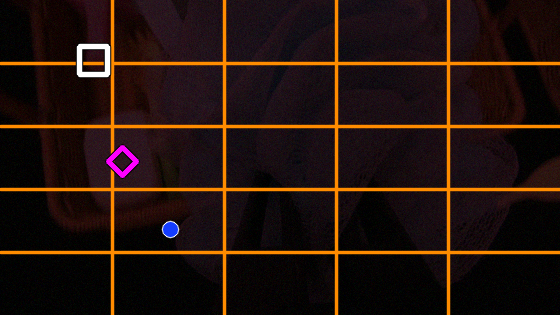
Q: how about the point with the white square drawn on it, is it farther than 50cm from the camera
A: No.
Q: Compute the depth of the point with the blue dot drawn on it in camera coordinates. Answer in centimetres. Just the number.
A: 31.4
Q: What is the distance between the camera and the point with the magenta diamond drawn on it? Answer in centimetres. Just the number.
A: 29.0
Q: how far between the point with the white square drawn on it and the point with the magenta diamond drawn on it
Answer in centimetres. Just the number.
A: 8.7
